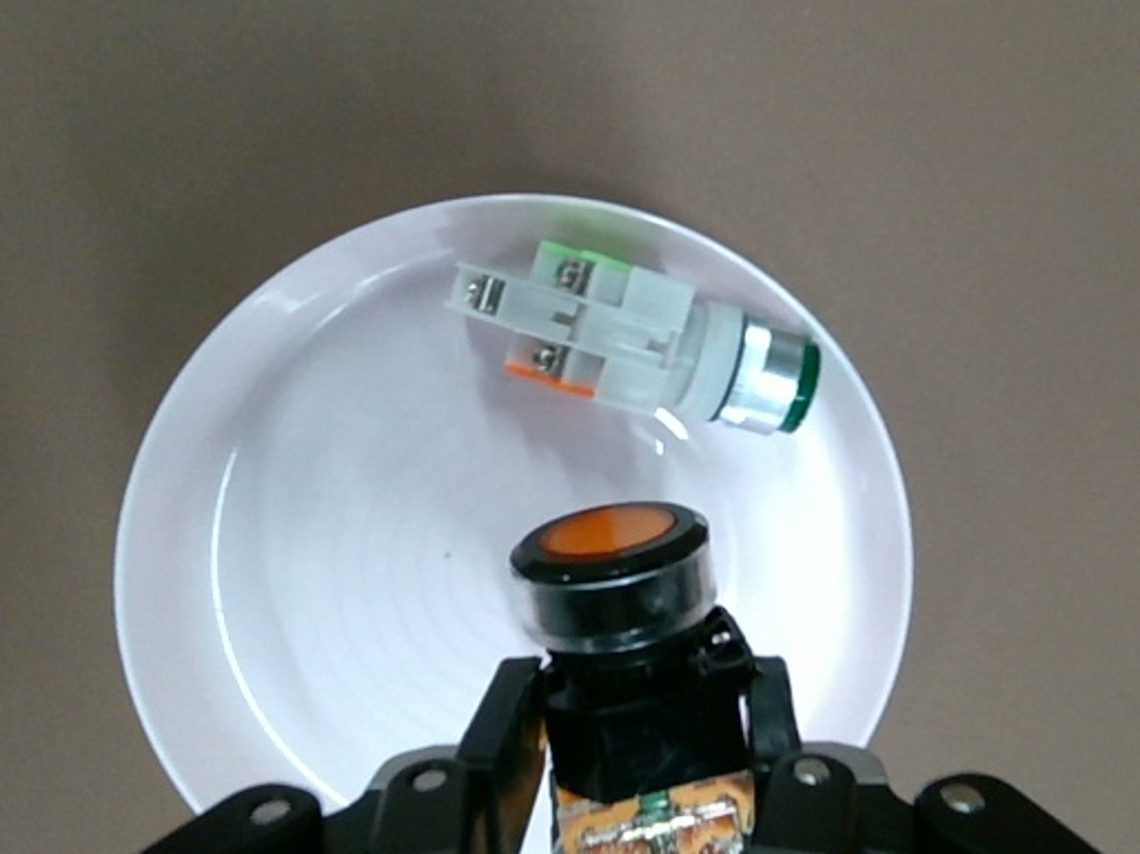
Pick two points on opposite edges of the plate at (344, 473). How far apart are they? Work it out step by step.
True size ≈ 17.7 cm
Opposite edges: (118, 538), (890, 443)
Size in pixels = √((890 − 118)² + (538 − 443)²) = 778 px
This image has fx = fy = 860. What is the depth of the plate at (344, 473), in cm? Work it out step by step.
Distance = focal length × true size ÷ size in pixels = 860 × 17.7 ÷ 778 = 19.6 cm
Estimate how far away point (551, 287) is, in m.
0.18
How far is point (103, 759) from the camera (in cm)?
20.8
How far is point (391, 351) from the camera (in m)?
0.20
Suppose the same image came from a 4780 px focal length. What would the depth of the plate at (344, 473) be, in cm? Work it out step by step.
Distance = focal length × true size ÷ size in pixels = 4780 × 17.7 ÷ 778 = 108.7 cm
